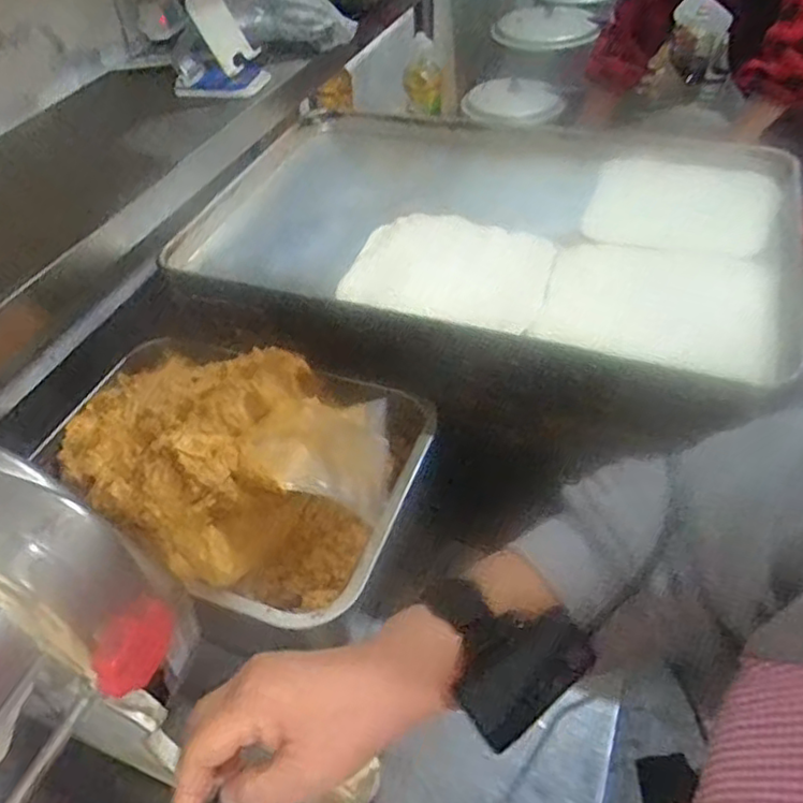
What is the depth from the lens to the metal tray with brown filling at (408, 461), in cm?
61.9
